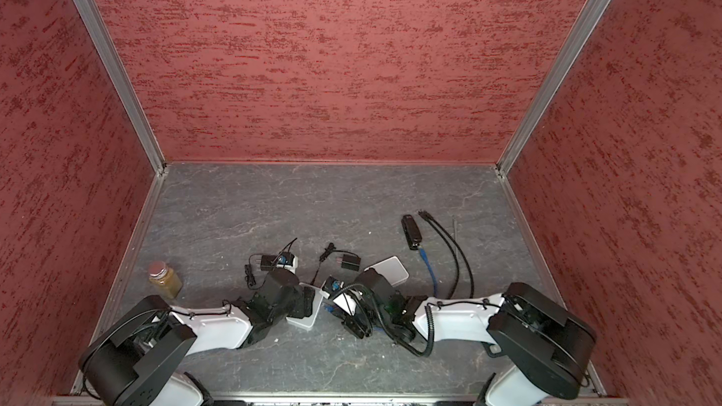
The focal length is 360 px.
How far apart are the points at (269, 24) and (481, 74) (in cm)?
59.9
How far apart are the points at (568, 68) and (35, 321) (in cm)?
140.1
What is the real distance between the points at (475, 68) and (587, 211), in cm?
46.8
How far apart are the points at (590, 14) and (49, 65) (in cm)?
123.9
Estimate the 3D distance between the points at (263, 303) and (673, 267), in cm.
78.4
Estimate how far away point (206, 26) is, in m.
0.906
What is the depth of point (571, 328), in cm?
48.0
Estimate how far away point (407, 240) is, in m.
1.039
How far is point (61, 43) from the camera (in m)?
0.795
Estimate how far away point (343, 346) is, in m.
0.858
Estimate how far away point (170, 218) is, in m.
1.102
